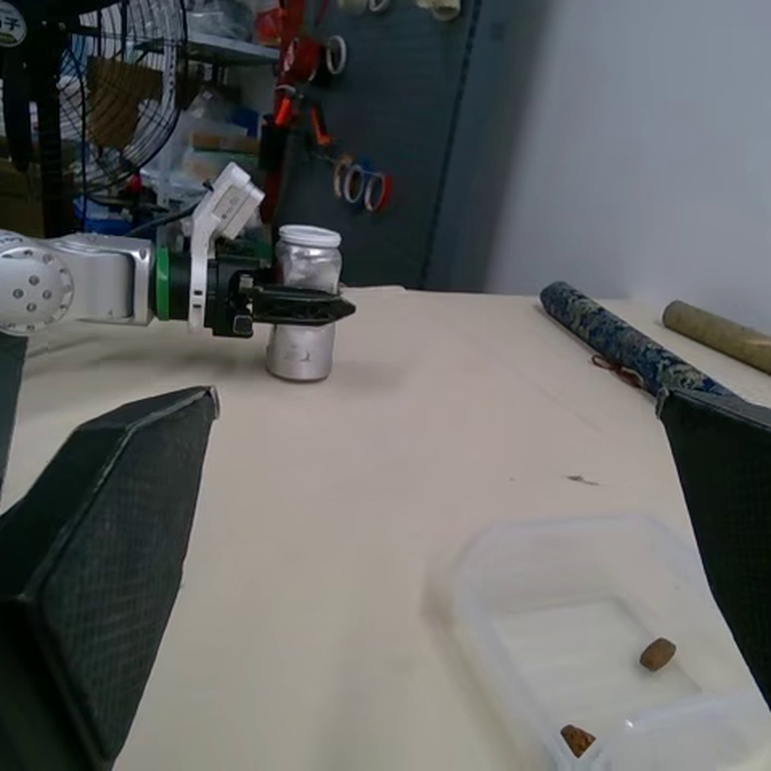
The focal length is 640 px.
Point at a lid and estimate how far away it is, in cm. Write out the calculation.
Pixel: (296, 233)
Edge pixels: (279, 232), (342, 240)
Size in pixels = sqrt((342 - 279)**2 + (240 - 232)**2) = 64 px
Actual size ~ 4.5 cm
Depth = focal length * actual size / size in pixels = 640 * 4.5 / 64 = 45.0 cm
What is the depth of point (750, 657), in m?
0.077
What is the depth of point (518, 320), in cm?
76.6
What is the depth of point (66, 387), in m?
0.434
